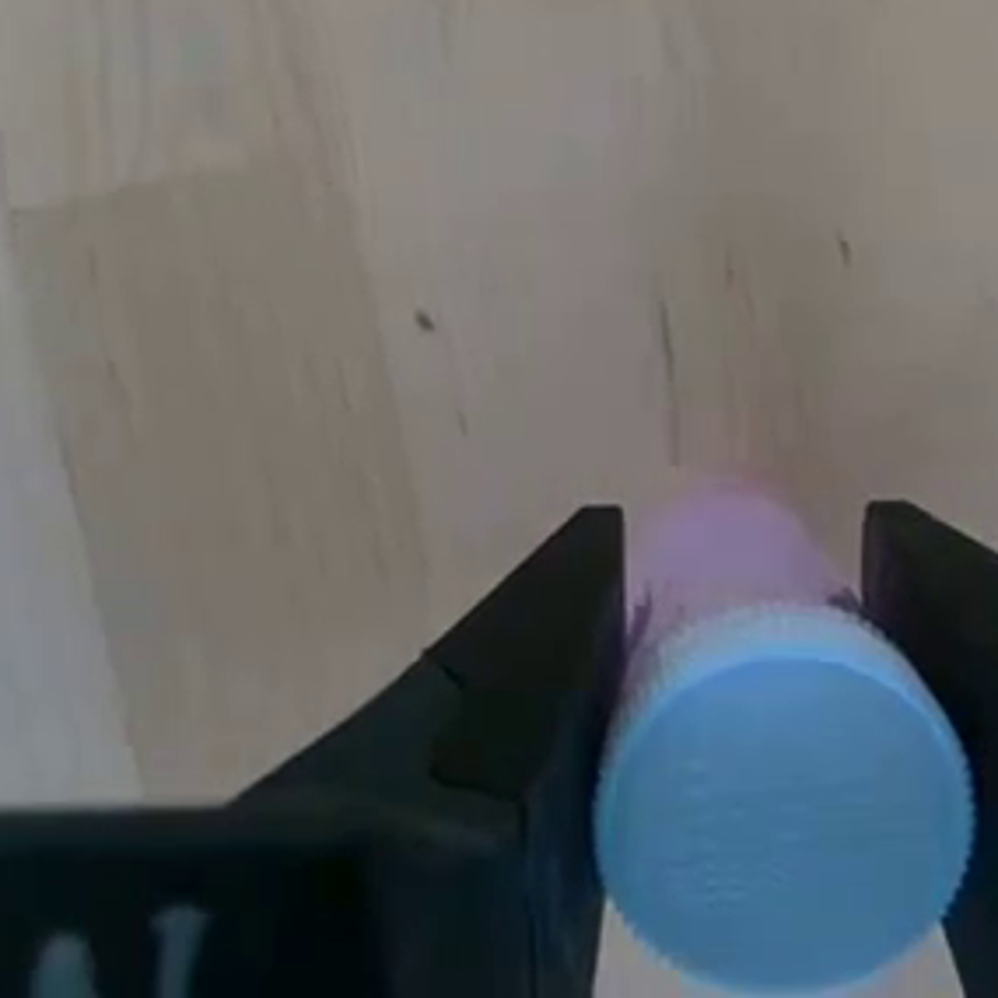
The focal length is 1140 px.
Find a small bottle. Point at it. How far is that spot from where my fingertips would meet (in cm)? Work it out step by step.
Where the fingertips would meet: at (758, 543), depth ≈ 10.9 cm
Small bottle: at (786, 772), depth ≈ 7.3 cm
Forward = object depth − fingertip depth = 7.3 − 10.9 = -3.6 cm
Right of the fingertips ≈ -0.2 cm
Down from the fingertips ≈ 0.9 cm
Straight-line distance = √(forward² + right² + down²) = √((-3.6)² + (-0.2)² + 0.9²) = 3.7 cm
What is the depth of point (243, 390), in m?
0.151
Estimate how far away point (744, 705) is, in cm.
7.3
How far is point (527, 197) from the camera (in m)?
0.145
